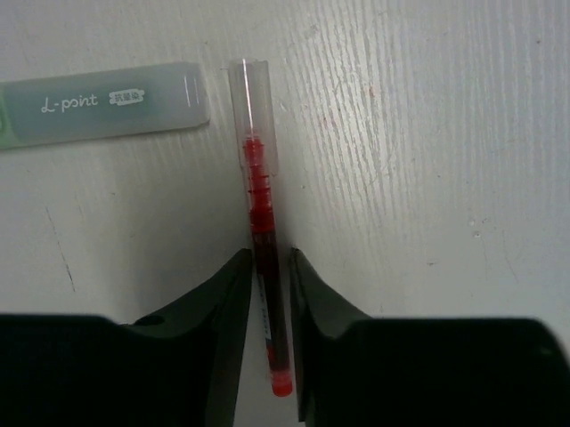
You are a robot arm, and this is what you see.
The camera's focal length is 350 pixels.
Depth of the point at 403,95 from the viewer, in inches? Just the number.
5.4
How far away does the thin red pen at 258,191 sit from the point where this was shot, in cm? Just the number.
14.1
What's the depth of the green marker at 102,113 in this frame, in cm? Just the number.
13.2
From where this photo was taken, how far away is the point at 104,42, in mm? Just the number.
133
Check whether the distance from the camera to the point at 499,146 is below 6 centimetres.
No
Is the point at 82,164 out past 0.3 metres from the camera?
No
